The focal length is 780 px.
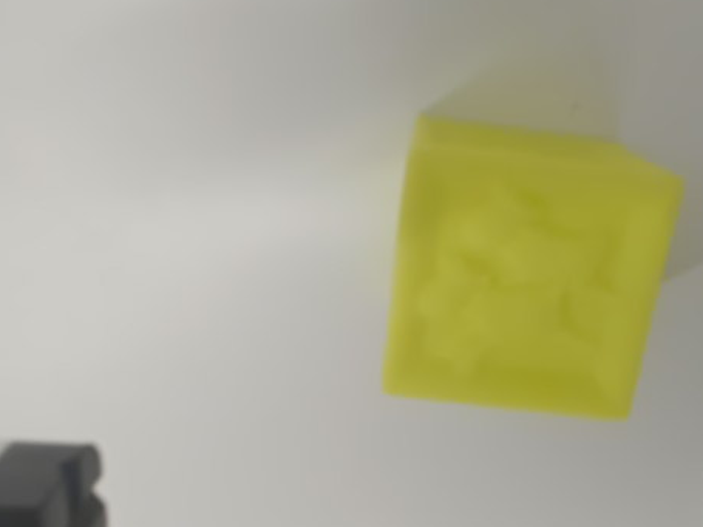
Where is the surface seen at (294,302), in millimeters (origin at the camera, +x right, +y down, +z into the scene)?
(-16, 11, 217)

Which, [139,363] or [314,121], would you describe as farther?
[139,363]

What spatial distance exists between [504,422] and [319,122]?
0.100 meters

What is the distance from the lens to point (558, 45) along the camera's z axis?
192mm

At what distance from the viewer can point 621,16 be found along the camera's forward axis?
7.42 inches

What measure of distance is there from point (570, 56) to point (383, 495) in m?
0.135

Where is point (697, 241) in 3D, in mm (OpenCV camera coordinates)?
(93, -6, 204)

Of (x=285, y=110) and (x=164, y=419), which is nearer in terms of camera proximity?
(x=285, y=110)

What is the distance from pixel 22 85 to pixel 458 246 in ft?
0.402

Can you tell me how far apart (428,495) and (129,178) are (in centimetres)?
12.4

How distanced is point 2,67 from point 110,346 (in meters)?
0.078

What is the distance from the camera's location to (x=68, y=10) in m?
0.199

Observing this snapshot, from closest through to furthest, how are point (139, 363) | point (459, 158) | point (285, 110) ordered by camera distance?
1. point (459, 158)
2. point (285, 110)
3. point (139, 363)

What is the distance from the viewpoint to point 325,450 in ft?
0.756

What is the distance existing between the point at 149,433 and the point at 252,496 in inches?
1.40

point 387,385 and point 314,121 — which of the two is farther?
point 314,121

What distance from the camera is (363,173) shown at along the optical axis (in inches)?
8.07

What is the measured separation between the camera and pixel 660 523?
23.0cm

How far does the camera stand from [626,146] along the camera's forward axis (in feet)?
0.647

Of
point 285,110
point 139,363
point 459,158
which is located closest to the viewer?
point 459,158

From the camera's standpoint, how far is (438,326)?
16.0cm

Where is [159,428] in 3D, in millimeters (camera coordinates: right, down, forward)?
(-55, 48, 232)

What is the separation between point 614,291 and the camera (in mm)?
154
